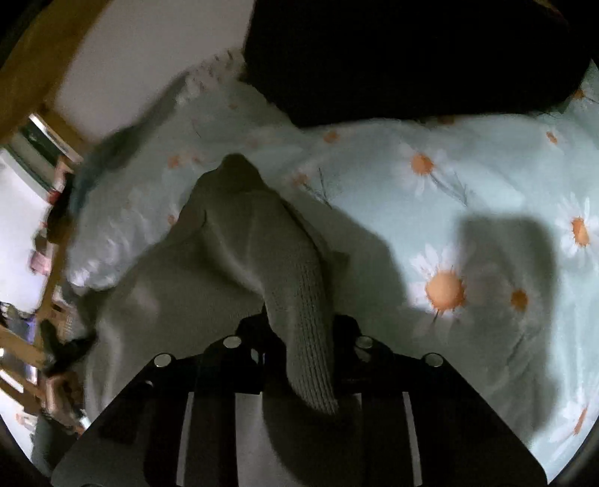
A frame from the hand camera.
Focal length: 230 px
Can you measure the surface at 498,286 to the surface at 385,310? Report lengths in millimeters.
88 millimeters

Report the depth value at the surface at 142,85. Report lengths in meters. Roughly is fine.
0.63 meters

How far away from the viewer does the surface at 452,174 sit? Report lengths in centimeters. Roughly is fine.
17 centimeters

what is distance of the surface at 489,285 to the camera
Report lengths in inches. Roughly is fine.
5 inches

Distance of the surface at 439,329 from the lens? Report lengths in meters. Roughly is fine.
0.13 meters

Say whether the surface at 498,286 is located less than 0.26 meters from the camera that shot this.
yep

